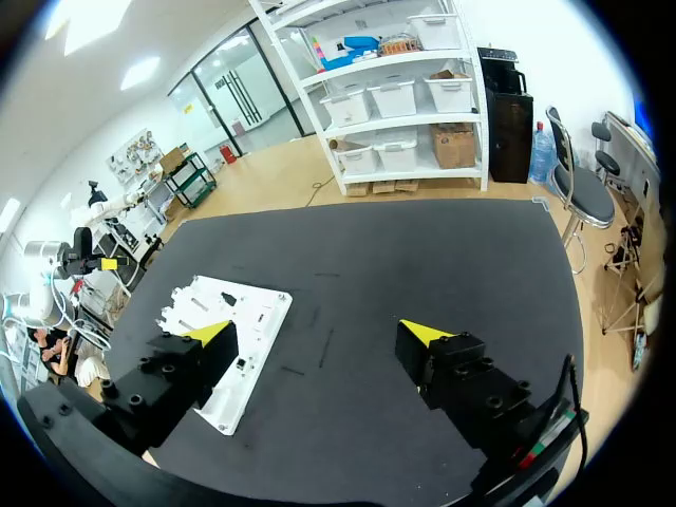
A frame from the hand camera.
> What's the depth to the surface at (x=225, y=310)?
0.383 metres.
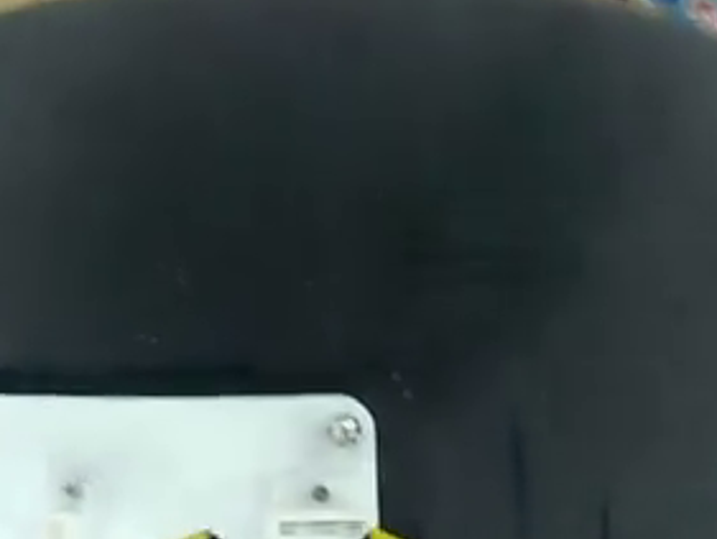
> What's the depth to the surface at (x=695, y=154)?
0.226 metres.
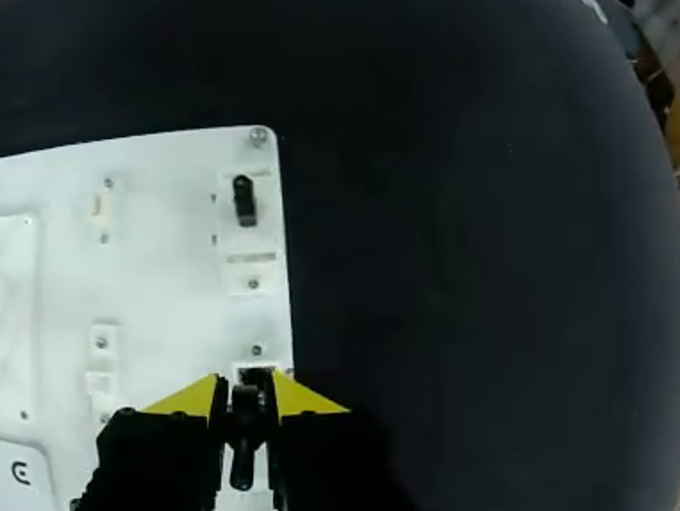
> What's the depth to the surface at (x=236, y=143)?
0.193 metres.
